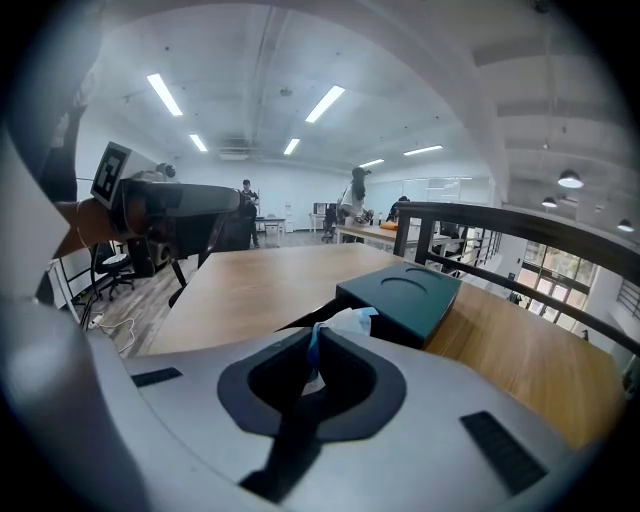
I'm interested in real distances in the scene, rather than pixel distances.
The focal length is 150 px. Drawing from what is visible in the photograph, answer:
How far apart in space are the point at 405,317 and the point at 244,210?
128.9 cm

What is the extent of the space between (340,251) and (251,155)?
5.928 metres

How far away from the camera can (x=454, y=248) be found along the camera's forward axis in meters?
1.720

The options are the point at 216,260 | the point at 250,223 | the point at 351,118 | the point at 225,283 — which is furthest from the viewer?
the point at 351,118

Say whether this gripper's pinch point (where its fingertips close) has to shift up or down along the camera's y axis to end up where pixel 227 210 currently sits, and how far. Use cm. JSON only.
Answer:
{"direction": "up", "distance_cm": 9.7}

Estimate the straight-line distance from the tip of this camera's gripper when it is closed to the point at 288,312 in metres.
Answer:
0.187

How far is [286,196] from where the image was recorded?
5.946 meters

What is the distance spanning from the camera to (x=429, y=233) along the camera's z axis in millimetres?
611

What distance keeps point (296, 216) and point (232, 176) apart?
3065mm

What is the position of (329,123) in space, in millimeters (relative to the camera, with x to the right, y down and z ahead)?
(316, -3912, 3696)

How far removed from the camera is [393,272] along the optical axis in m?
0.302

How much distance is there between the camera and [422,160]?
437.4 cm

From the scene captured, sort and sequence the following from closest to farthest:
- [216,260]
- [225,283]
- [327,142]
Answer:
1. [225,283]
2. [216,260]
3. [327,142]

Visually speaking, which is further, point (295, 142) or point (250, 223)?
point (295, 142)

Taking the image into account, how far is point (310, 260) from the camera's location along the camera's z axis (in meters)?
0.572

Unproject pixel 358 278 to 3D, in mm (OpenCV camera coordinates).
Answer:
(74, 48, 276)

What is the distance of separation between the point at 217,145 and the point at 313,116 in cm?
391.0

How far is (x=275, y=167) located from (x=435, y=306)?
6601mm

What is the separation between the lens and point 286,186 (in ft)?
19.088

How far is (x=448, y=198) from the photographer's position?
379.8 centimetres

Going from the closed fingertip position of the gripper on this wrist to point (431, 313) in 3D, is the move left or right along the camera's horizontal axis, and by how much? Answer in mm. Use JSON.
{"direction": "right", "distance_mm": 165}

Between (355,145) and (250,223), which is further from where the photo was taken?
(355,145)

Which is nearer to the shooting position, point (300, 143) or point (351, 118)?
point (351, 118)

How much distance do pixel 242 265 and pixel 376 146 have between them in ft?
21.915

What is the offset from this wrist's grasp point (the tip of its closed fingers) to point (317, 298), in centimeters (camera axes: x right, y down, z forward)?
(0.4, 4.9, 22.0)

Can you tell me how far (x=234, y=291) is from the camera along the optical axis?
0.327 m

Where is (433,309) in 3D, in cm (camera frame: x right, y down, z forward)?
(16.7, 8.3, 18.1)
